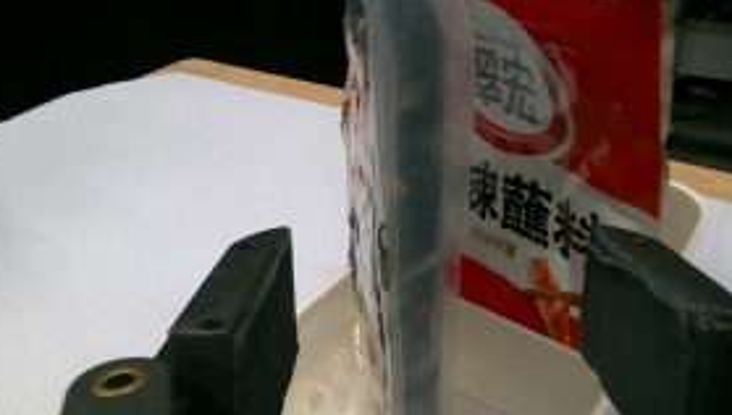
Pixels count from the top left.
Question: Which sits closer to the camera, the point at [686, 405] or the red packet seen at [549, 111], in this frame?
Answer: The point at [686, 405].

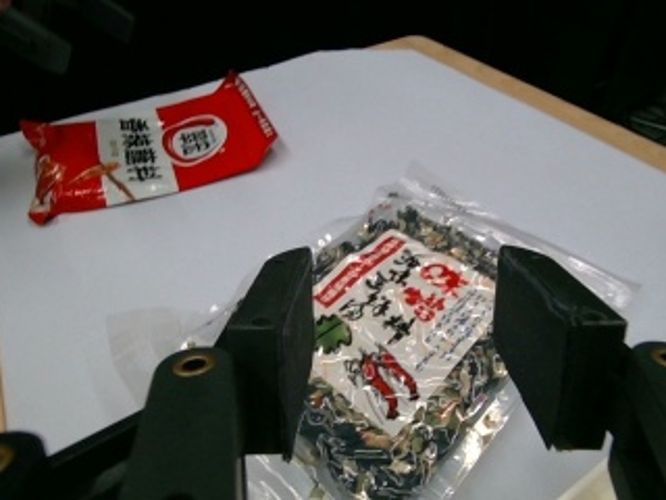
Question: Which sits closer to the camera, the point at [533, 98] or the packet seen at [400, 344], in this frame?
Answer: The packet seen at [400, 344].

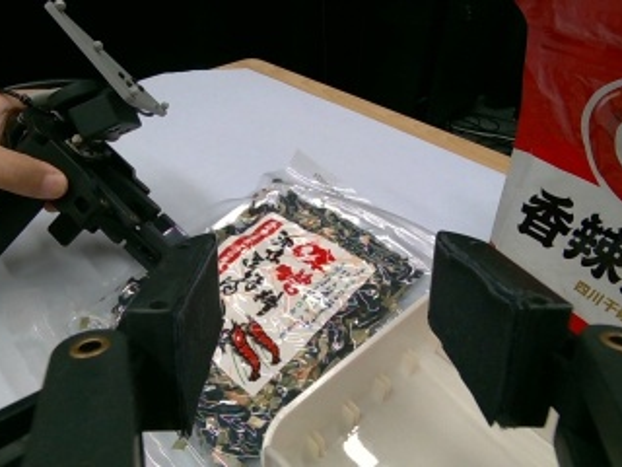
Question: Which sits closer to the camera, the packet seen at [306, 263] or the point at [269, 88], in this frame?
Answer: The packet seen at [306, 263].

